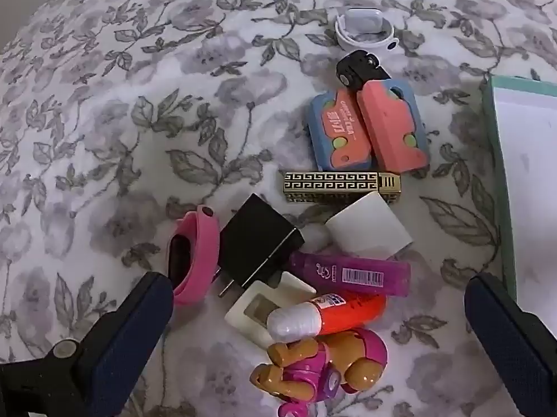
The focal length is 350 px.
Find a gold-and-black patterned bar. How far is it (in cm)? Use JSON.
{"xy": [301, 184], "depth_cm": 23.7}
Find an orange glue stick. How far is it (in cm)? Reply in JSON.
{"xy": [332, 312], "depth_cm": 17.4}
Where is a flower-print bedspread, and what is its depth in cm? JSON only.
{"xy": [150, 93], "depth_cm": 32.2}
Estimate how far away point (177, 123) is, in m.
0.30
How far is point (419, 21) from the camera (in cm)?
33.6
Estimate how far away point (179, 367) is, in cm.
19.8
